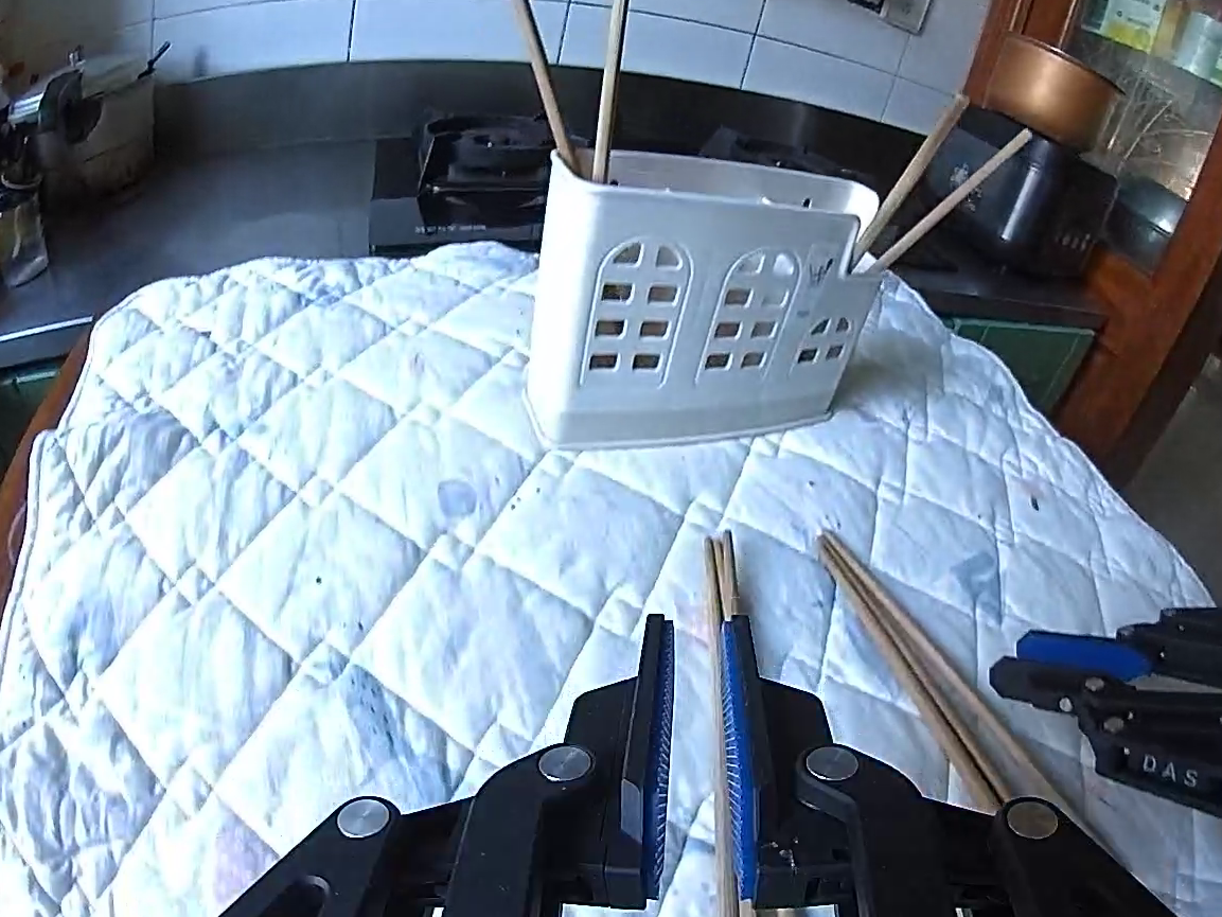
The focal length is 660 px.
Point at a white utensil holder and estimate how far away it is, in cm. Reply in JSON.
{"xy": [706, 311], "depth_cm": 31.4}
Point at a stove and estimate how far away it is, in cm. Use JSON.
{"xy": [467, 178], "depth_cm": 65.5}
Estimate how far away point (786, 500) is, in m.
0.35
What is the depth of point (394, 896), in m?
0.05
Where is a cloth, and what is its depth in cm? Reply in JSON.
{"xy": [287, 464], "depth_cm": 28.3}
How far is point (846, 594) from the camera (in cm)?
30.5
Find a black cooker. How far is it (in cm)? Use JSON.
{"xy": [1019, 199], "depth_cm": 85.7}
